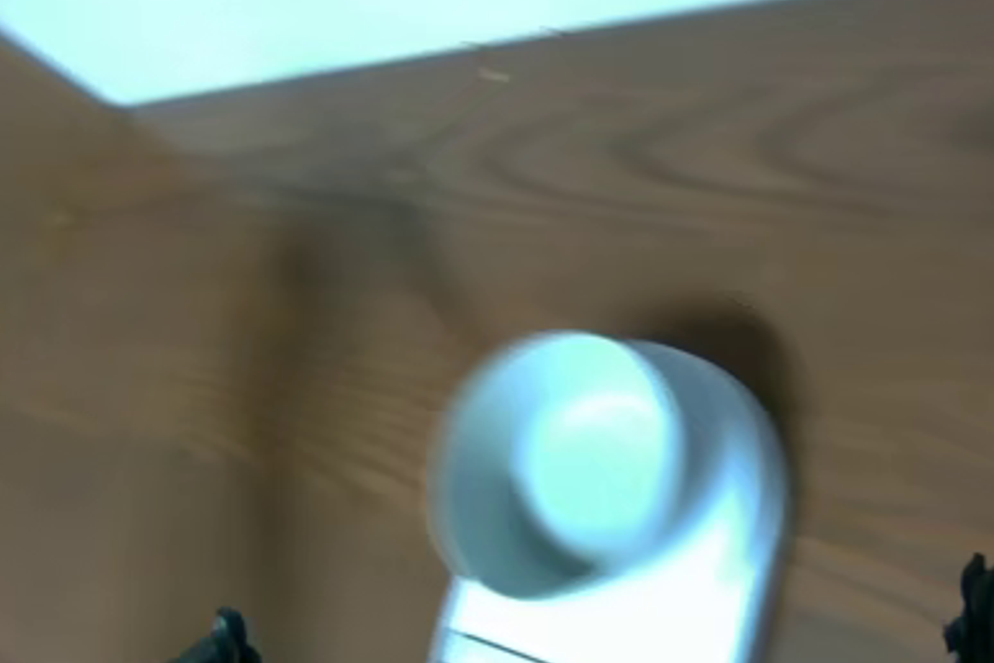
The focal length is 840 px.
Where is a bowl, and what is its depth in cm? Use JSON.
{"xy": [558, 458], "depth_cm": 41.0}
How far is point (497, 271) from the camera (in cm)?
53.9
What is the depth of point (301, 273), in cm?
64.6
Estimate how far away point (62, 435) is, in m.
0.736
